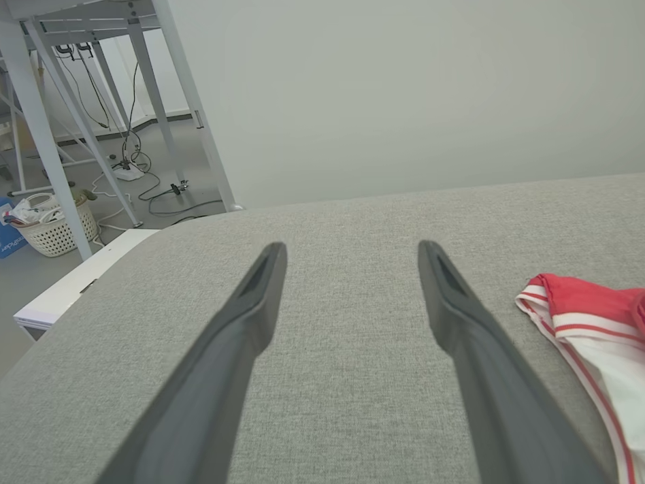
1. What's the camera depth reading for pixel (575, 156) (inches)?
22.7
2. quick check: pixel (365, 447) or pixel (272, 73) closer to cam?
pixel (365, 447)
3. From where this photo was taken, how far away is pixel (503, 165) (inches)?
24.1
